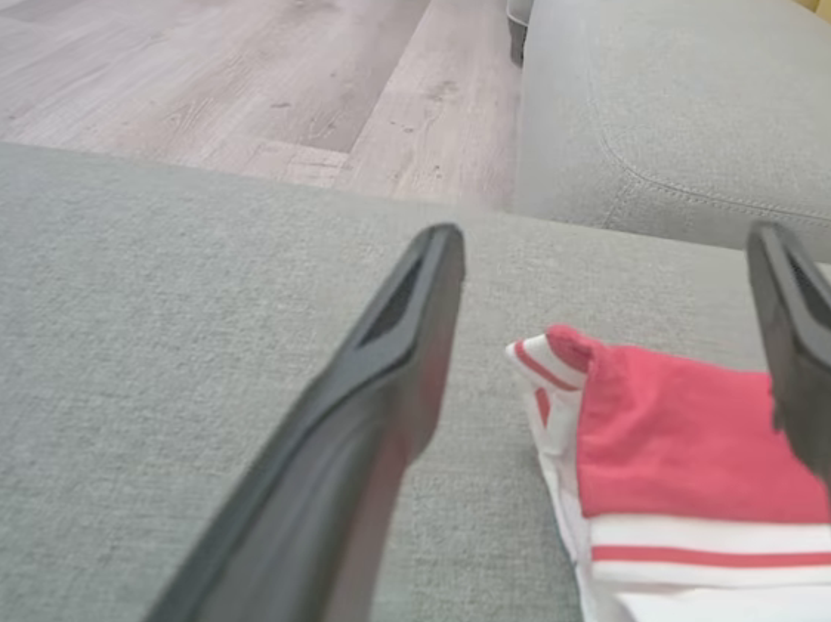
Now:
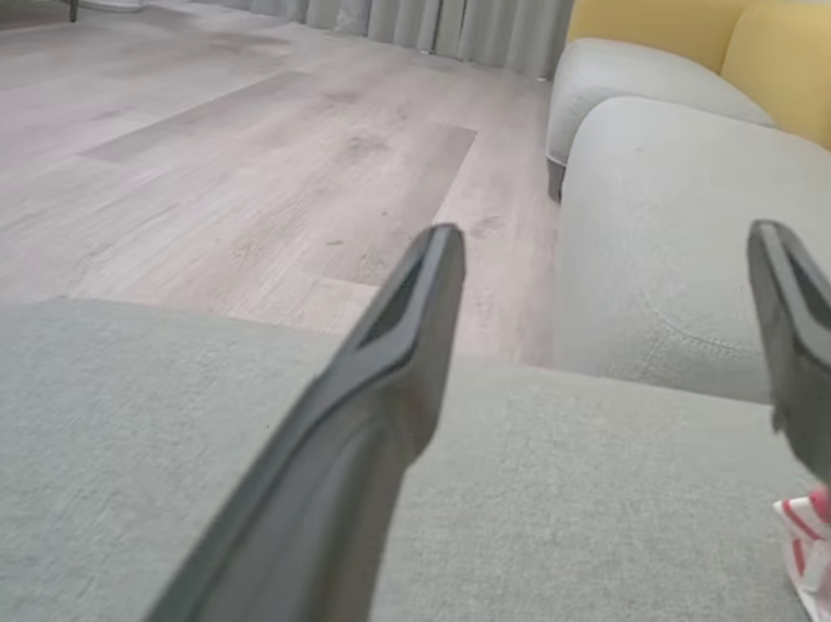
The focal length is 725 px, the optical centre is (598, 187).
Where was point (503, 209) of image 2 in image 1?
[462, 72]
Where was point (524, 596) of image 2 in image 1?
[452, 452]
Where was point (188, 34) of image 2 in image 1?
out of view
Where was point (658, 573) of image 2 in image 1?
hidden
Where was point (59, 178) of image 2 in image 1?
out of view
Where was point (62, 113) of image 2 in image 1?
out of view
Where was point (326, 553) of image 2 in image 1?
on the gripper
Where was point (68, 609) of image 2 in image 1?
out of view
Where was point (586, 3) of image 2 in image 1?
out of view
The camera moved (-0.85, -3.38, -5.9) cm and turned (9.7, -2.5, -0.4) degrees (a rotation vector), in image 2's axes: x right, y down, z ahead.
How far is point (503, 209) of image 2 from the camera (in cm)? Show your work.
Match in image 1: (462, 72)
Lens distortion: small
Corrected for the turn = (462, 72) rotated by (-9.7, 2.5, 0.4) degrees = (496, 195)
Disparity in y = 195 - 209 = -14 px
Pixels from centre = 195 - 187 = 8 px
Depth = (focal length * move down - pixels from centre * move ahead) / disparity = (725 * (-3.38) - 8 * (-5.9)) / (-14) = (-2450.5 - (-47.2)) / (-14) = -2403.3 / (-14) = 171.7 cm
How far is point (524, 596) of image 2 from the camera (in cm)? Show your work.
Match in image 1: (452, 452)
Lens distortion: small
Corrected for the turn = (452, 452) rotated by (-9.7, 2.5, 0.4) degrees = (472, 598)
Disparity in x = 472 - 524 = -52 px
Pixels from centre = 472 - 598 = -126 px
Depth = (focal length * move right - pixels from centre * move ahead) / disparity = (725 * (-0.85) - (-126) * (-5.9)) / (-52) = (-616.25 - 743.4) / (-52) = -1359.65 / (-52) = 26.1 cm
